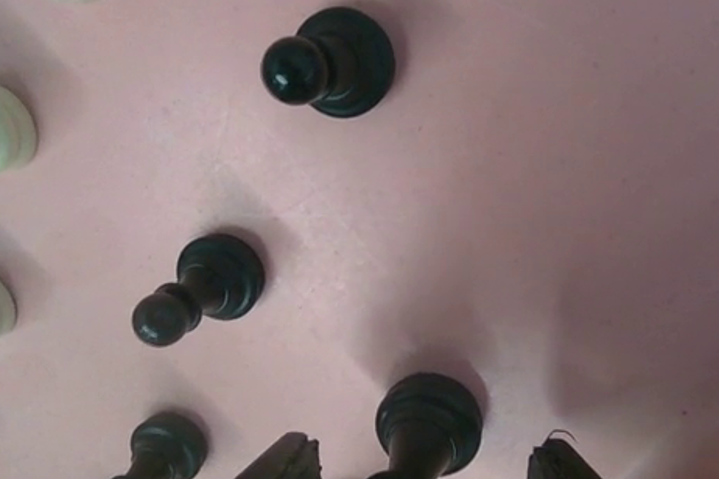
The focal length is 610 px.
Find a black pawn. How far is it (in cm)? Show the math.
Position in the image: (336, 69)
Opposite edges: (302, 25), (362, 112)
Apparent size = √((362 − 302)² + (112 − 25)²) = 106 px
True size ≈ 1.5 cm
Distance from the camera = focal length × true size ÷ apparent size = 610 × 1.5 ÷ 106 = 8.6 cm
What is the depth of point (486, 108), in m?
0.090
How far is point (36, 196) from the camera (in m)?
0.114
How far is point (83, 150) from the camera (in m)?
0.109
